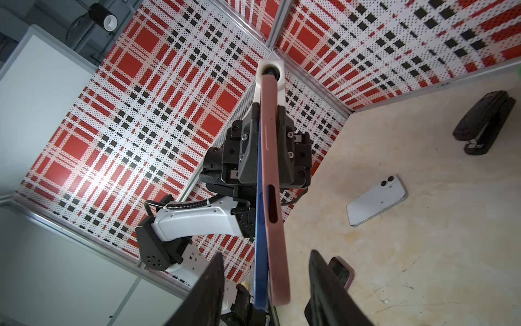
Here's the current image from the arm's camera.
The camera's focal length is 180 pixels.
Q: How far away does the pink case at (274, 197) sit from the point where this was shot? (in cm)
A: 9.8
Q: how do i move the hand so it points straight at the pink case at (274, 197), left/right and up/down
(in cm)
A: right: 0.7; up: 2.6
